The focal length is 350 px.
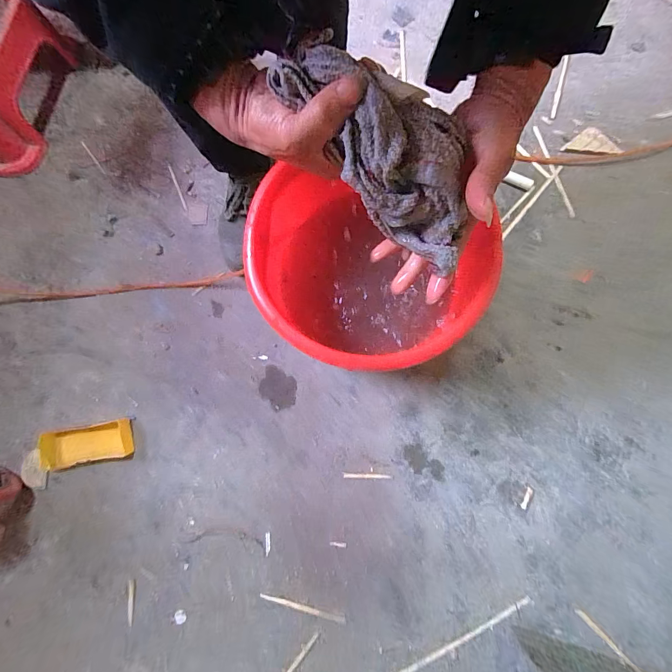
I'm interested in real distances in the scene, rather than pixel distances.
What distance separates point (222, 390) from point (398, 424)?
33.6 centimetres

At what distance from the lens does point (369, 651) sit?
1.834 feet

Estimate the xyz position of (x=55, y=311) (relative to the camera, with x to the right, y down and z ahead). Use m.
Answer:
(-0.570, -0.050, 0.707)

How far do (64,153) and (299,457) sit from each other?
2.859 ft

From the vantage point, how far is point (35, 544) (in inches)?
23.79

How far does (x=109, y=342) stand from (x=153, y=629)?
0.51 m

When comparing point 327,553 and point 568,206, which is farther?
point 568,206

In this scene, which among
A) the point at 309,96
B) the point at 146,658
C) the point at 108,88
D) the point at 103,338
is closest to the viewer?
the point at 309,96

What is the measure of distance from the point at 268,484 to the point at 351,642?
27.9cm

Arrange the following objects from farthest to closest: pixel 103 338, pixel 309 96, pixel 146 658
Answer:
pixel 103 338 > pixel 146 658 > pixel 309 96

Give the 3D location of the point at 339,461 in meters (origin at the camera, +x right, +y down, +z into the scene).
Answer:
(0.006, 0.225, 0.626)

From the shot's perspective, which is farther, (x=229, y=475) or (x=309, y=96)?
(x=229, y=475)

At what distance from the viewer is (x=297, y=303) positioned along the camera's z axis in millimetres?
507

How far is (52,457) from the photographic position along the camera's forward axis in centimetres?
62.7

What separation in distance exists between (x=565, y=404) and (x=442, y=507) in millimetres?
295

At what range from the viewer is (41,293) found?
72.0 centimetres

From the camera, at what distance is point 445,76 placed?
0.31 metres

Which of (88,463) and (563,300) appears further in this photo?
(563,300)

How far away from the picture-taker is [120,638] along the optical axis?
57.5 centimetres

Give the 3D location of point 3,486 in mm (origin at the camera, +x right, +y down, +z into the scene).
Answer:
(-573, 260, 599)

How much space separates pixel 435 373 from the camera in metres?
0.66

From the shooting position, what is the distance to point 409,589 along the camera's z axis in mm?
579

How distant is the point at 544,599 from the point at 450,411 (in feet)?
1.08
